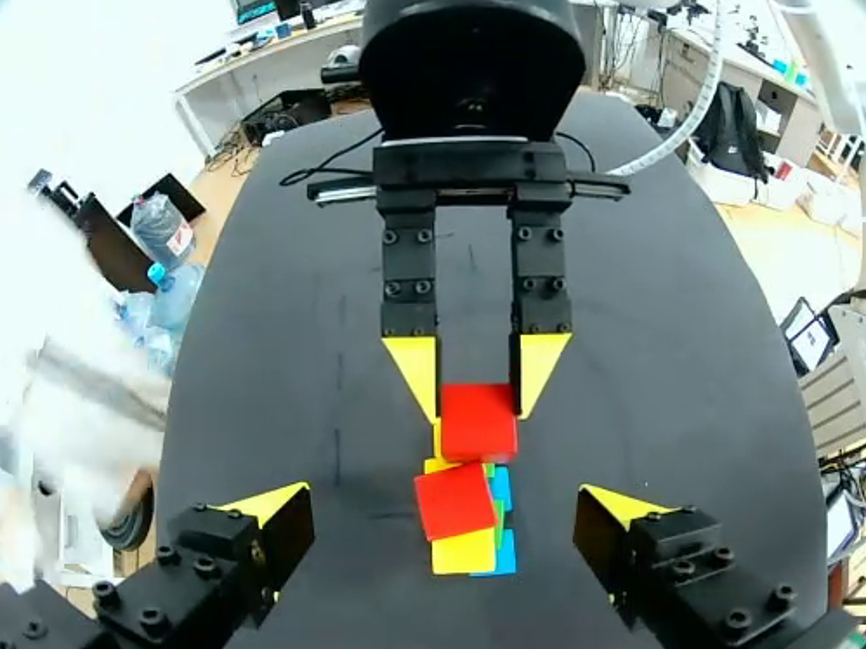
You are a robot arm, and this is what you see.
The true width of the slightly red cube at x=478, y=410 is 3.1 centimeters.
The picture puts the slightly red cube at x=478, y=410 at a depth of 15.3 centimeters.
